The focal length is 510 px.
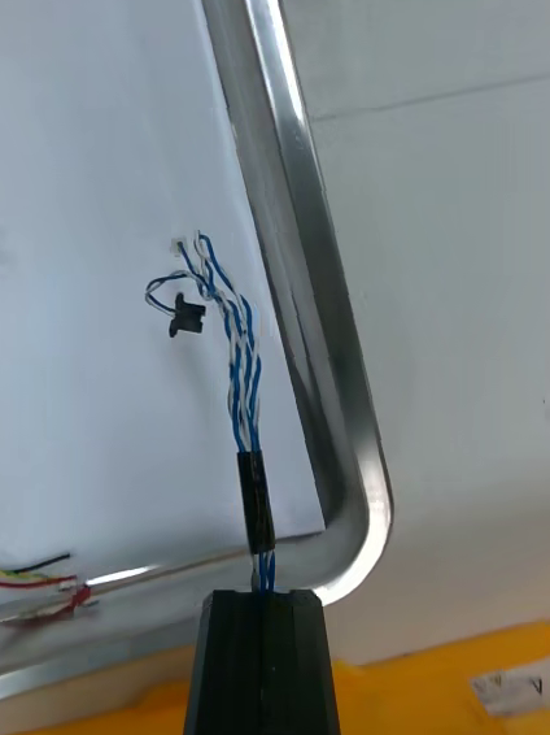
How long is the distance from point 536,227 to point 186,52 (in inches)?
6.08

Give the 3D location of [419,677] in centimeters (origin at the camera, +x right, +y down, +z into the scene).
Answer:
(6.5, 13.9, 23.2)

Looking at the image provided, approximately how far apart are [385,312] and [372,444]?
0.188ft

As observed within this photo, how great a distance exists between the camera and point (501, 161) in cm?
20.5

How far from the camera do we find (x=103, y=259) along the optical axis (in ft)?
0.630

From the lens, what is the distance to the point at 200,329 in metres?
0.202

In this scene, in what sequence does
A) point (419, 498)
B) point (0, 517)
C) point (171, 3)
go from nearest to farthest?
point (171, 3) < point (0, 517) < point (419, 498)

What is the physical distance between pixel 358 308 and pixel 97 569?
0.156 m

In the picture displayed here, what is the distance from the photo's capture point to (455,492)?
0.769 feet

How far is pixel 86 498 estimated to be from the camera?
211mm

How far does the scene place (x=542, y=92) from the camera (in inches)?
7.91

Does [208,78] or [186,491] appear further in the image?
[186,491]

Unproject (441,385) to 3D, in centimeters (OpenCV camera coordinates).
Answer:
(7.2, 0.7, 22.2)

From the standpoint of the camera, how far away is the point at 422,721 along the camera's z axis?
0.205 m

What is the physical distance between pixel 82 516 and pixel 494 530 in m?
0.185

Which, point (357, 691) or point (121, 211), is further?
point (357, 691)

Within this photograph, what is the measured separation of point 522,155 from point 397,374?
102 millimetres

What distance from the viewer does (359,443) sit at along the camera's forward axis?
18.7cm

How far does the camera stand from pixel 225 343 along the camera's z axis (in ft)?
0.671

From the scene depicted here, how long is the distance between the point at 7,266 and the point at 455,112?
183mm

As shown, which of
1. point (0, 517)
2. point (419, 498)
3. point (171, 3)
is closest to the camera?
point (171, 3)

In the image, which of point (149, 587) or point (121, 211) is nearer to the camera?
point (121, 211)

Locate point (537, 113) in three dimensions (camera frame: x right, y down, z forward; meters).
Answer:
(0.105, -0.101, 0.202)
